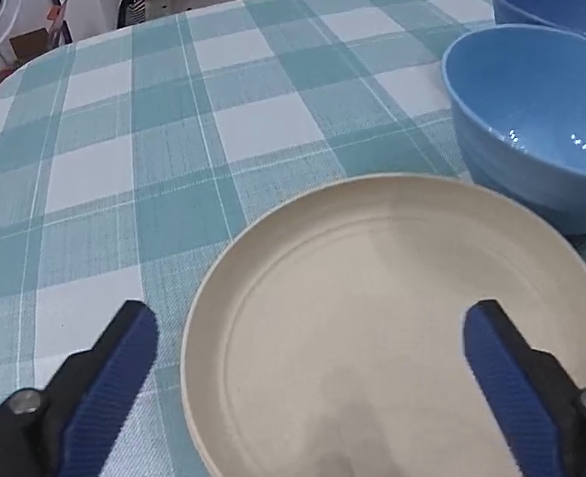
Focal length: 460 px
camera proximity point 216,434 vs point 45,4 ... Point 216,434
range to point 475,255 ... 25 cm
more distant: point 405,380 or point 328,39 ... Point 328,39
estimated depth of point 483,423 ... 20 cm
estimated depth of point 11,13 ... 109 cm
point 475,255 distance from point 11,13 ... 145 cm
